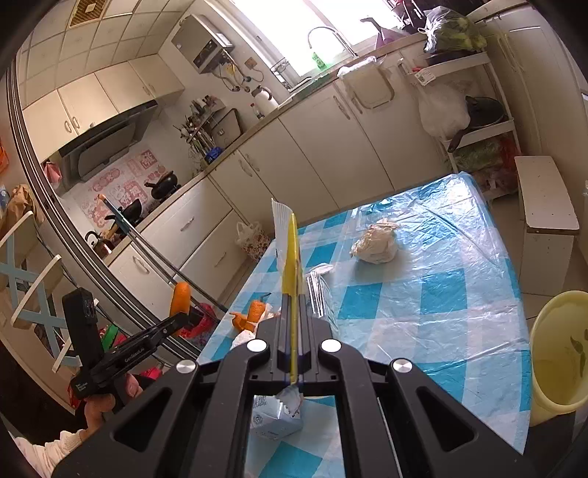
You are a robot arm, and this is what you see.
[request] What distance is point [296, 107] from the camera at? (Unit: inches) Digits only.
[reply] 39.9
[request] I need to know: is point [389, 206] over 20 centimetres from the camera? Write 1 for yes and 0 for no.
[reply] 1
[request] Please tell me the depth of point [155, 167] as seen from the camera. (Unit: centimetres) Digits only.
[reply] 171.3
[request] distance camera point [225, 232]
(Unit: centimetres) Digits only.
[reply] 159.1
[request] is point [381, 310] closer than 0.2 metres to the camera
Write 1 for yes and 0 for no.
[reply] 0
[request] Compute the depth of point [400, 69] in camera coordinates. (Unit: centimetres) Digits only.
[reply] 65.3
